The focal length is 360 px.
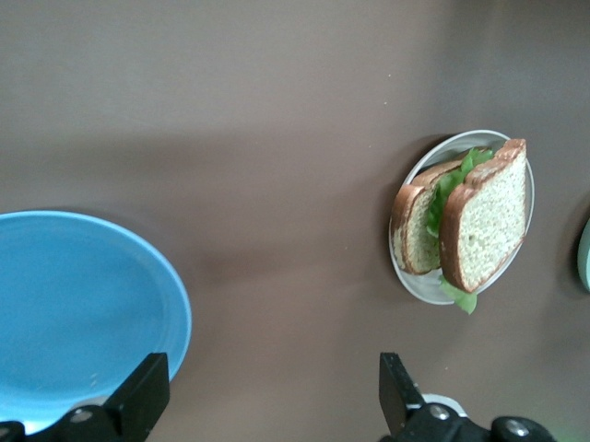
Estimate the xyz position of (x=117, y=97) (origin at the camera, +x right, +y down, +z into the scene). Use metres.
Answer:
(-0.134, -0.095, 0.262)

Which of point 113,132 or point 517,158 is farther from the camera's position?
point 517,158

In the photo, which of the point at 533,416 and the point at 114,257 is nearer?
the point at 114,257

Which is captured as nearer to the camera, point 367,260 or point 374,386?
point 367,260

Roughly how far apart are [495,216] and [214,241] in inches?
10.21

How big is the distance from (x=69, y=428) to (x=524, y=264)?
53.1 centimetres

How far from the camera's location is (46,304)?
0.920 feet

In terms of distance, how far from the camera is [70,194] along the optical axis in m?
0.268

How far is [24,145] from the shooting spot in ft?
0.821

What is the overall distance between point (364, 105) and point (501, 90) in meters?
0.170

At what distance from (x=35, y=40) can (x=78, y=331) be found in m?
0.220

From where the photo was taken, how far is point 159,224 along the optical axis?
298 millimetres

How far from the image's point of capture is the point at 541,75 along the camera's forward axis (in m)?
0.397

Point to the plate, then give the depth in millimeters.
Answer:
(426, 287), 404 millimeters

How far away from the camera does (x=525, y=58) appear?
382 mm

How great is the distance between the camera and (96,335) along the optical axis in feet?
0.985

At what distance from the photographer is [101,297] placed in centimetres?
29.3

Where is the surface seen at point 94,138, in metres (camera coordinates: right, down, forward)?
(-0.152, -0.065, 0.264)
